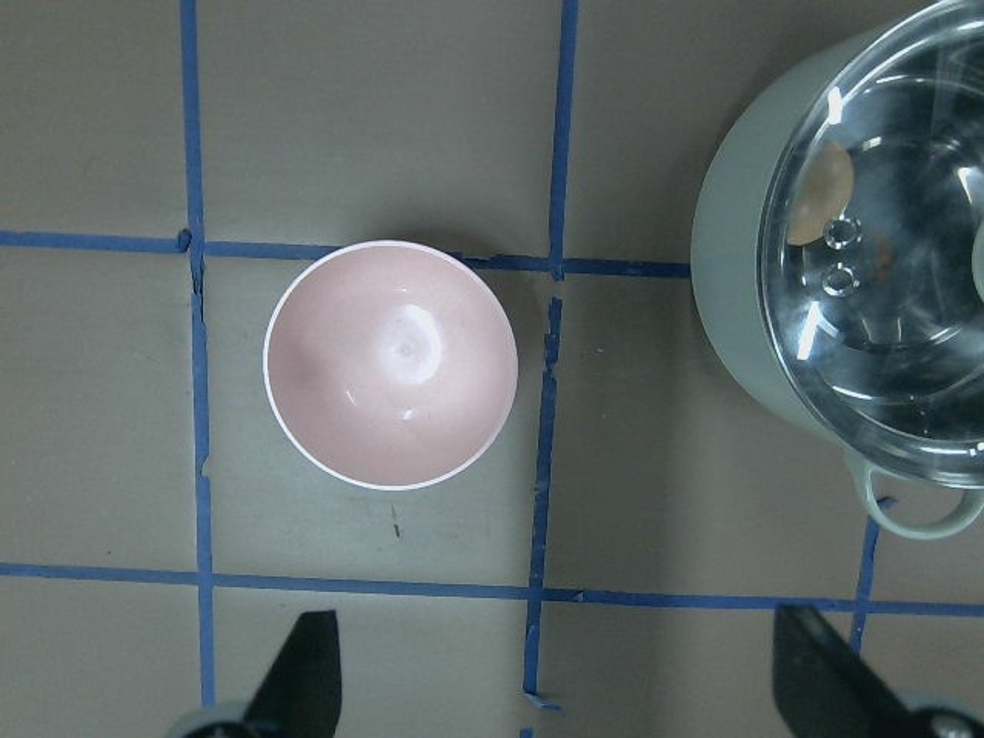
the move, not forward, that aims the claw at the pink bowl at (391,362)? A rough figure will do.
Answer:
left: 83 millimeters, up: 30 millimeters
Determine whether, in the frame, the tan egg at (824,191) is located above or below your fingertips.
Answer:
above
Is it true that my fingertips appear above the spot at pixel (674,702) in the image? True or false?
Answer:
true
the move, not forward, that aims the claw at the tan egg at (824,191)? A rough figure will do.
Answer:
right: 171 millimeters, up: 132 millimeters
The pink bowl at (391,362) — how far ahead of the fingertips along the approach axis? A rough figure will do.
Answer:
about 321 millimeters
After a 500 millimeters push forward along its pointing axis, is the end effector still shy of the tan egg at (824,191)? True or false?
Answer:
false
